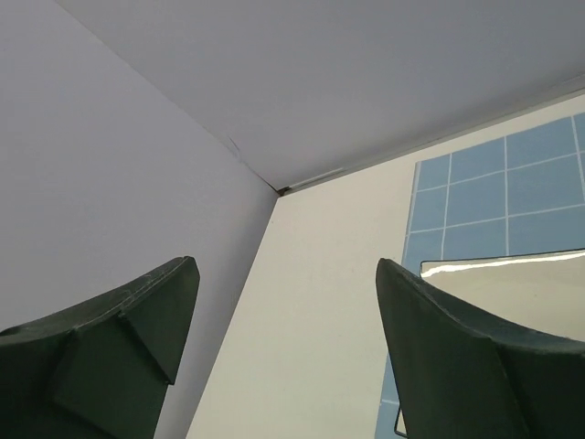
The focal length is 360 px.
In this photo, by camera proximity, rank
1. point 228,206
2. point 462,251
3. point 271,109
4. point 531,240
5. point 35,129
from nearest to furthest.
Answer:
point 531,240 < point 462,251 < point 35,129 < point 271,109 < point 228,206

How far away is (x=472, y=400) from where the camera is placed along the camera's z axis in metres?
0.068

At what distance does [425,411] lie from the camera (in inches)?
3.64

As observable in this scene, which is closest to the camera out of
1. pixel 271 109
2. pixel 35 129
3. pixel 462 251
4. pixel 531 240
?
pixel 531 240

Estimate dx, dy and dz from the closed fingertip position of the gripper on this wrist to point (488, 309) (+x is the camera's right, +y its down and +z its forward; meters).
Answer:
(0.220, 0.081, 0.249)

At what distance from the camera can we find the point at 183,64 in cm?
68.7

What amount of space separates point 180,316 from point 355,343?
1.377 ft

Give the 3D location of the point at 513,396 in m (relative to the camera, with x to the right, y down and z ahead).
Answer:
(0.035, 0.028, 0.057)

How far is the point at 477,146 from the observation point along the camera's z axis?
1.851ft

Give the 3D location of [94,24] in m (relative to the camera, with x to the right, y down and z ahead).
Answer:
(-0.378, -0.372, 0.662)

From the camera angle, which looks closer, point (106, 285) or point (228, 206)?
point (106, 285)

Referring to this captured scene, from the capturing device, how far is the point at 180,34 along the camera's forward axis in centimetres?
63.5

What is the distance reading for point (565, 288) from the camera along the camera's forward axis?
358mm

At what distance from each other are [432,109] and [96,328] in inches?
25.99

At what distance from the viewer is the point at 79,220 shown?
605 mm

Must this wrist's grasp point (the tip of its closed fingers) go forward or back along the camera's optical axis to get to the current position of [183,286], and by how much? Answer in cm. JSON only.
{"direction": "back", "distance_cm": 1.8}

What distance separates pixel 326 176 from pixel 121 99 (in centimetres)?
45.7

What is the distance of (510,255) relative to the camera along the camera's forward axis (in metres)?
0.428

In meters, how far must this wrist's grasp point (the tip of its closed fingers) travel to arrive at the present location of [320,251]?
0.532

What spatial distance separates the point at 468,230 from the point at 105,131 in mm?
644

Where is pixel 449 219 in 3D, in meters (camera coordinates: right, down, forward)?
(0.223, -0.006, 0.520)

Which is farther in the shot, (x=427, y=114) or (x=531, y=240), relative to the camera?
(x=427, y=114)

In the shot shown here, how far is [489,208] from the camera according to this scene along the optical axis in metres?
0.485

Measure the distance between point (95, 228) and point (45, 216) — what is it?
7.6 cm

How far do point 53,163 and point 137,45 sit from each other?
275mm

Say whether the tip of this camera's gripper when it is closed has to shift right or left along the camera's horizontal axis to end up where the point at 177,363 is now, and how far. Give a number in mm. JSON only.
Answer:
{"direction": "left", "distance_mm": 38}
